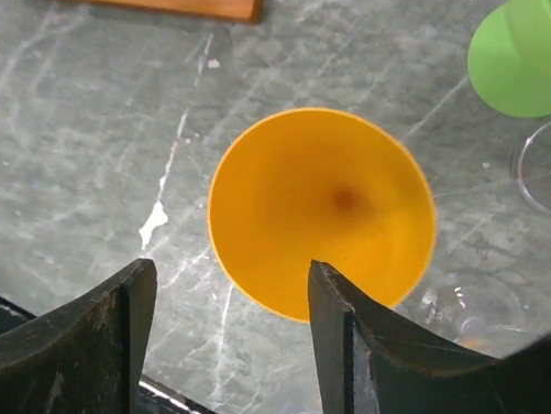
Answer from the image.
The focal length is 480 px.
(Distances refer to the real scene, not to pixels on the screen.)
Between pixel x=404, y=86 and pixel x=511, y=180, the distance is 9.2 cm.
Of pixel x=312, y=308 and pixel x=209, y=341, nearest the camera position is pixel x=312, y=308.
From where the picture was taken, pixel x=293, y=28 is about 33.8 cm away.
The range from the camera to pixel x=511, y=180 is 31.3 cm.
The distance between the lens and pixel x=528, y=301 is 31.6 cm.
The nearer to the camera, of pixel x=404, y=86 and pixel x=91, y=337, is pixel x=91, y=337.
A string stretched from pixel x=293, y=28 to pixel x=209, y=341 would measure 24.3 cm.
